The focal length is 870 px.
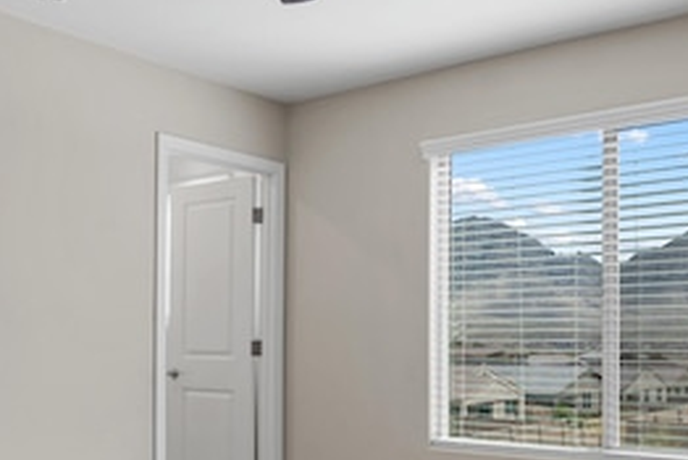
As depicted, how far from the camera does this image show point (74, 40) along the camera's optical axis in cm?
413

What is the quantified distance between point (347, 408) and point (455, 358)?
0.69 meters

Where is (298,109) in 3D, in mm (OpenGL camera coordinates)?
(-239, 653, -5056)

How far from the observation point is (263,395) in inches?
191

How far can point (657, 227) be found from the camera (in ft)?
11.8

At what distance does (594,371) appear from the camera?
3732 millimetres

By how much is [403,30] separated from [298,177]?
133 centimetres

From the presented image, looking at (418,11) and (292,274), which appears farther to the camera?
(292,274)

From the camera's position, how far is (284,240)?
4.97 m

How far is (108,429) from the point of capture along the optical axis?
13.3ft

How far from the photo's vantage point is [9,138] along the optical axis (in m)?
3.84

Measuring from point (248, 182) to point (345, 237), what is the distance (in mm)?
740

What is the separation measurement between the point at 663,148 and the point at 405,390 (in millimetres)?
1713

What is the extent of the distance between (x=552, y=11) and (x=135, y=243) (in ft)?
7.11

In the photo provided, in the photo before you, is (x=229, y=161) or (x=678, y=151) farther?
(x=229, y=161)

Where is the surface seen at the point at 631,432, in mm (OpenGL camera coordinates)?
(1256, -878, -3591)

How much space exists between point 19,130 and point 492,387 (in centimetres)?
239

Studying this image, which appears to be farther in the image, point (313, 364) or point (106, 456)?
point (313, 364)

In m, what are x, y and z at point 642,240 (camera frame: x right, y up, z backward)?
(1.28, -0.05, -3.64)

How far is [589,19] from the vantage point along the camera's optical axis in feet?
12.2

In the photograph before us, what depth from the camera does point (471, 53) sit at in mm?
4190
